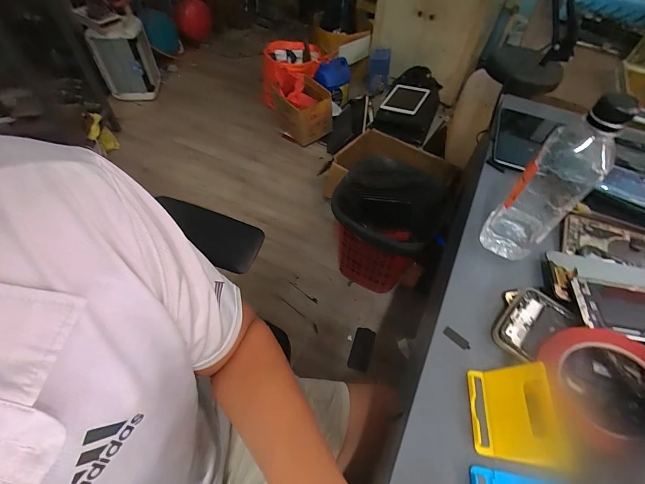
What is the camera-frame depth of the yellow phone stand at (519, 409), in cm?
28.0
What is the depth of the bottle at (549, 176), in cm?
34.1
